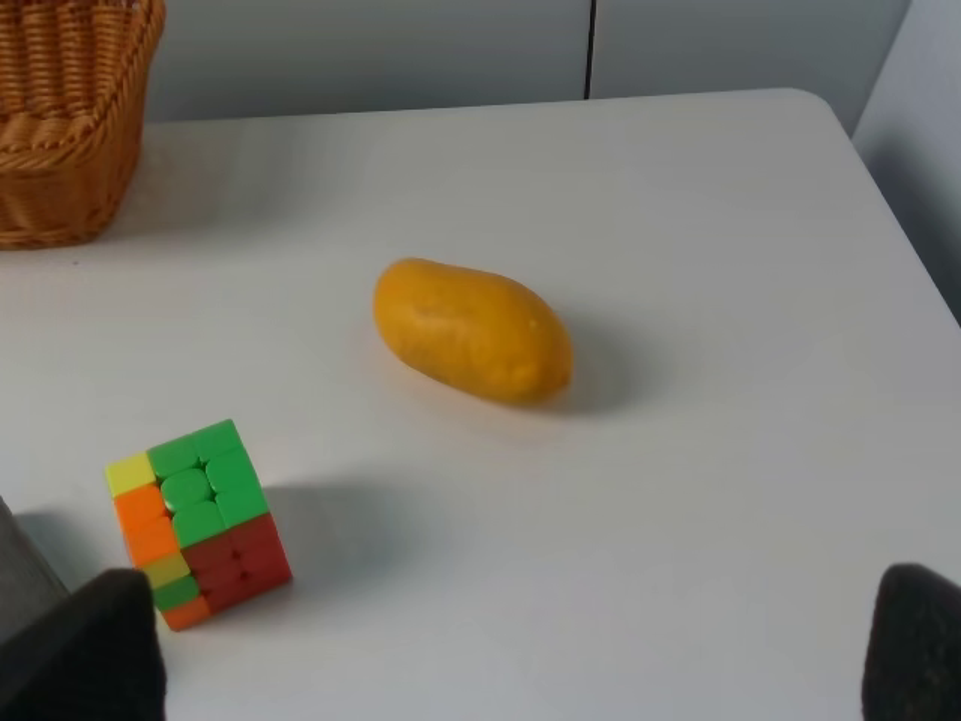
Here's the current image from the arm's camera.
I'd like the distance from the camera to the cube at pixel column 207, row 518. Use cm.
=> Depth: 35.4 cm.
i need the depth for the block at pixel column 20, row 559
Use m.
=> That's 0.383 m.
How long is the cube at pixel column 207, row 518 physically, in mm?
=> Approximately 74 mm.
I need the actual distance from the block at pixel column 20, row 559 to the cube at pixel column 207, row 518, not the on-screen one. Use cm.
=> About 9.4 cm apart.
